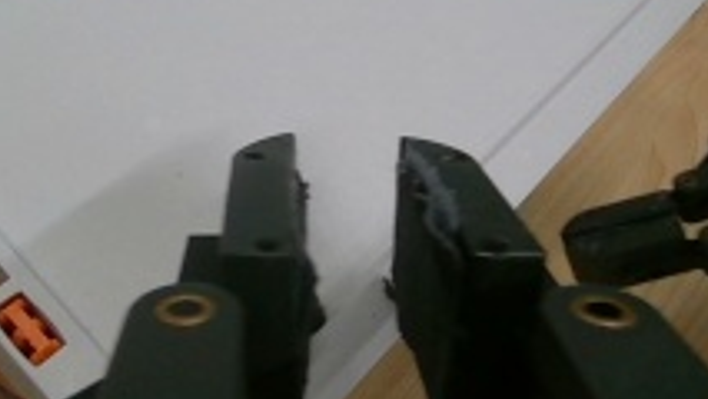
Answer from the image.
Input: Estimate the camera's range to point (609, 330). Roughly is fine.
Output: approx. 7 cm
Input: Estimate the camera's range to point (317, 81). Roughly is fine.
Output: approx. 12 cm
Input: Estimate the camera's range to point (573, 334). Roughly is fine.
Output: approx. 7 cm
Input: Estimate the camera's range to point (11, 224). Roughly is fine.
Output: approx. 10 cm
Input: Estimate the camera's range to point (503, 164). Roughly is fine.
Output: approx. 12 cm
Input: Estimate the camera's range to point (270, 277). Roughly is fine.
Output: approx. 7 cm
